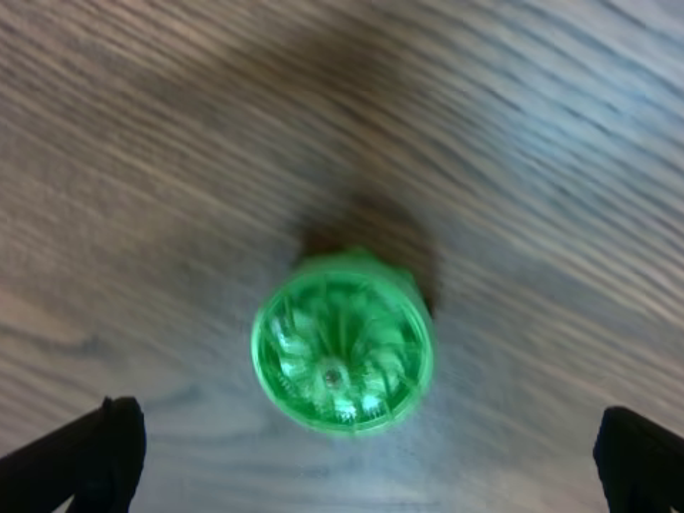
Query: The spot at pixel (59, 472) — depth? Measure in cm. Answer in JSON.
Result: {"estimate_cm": 7.3}
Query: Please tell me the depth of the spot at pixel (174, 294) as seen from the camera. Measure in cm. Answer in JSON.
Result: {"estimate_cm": 15.6}
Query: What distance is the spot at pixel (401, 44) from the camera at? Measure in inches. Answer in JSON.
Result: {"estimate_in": 5.0}
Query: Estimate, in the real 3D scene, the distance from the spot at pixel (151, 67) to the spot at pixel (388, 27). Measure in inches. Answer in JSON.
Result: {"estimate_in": 2.7}
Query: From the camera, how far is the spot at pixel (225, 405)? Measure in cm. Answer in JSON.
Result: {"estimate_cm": 16.4}
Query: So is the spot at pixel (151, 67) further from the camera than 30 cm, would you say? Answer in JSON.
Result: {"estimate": false}
